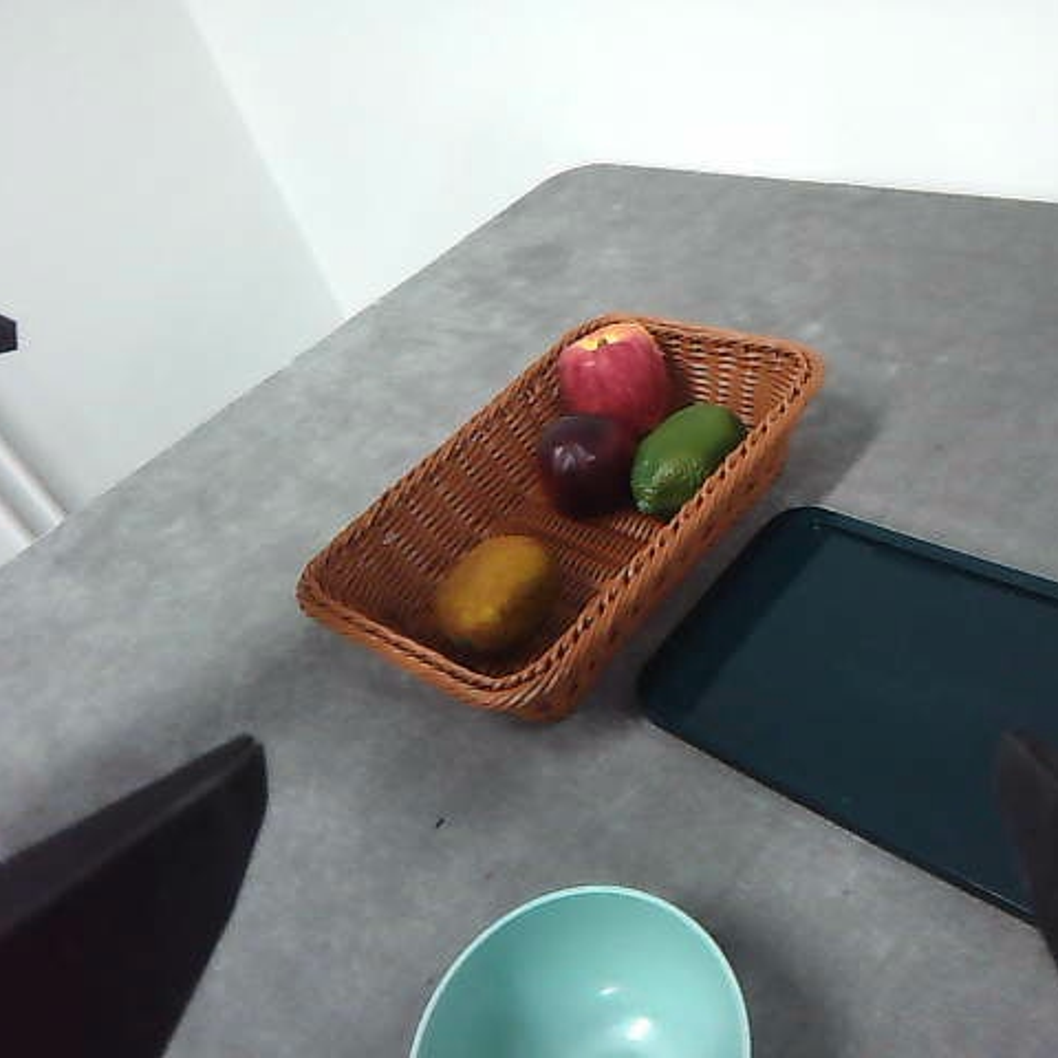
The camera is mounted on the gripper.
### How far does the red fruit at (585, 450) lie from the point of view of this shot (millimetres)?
Roughly 571 mm

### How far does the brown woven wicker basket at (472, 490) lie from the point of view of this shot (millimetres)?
Roughly 620 mm

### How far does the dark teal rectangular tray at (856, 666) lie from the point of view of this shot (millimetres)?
Roughly 486 mm

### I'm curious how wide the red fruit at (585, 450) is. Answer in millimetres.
Roughly 52 mm

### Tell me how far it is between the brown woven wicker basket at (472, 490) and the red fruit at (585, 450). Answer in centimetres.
Roughly 9.0 cm

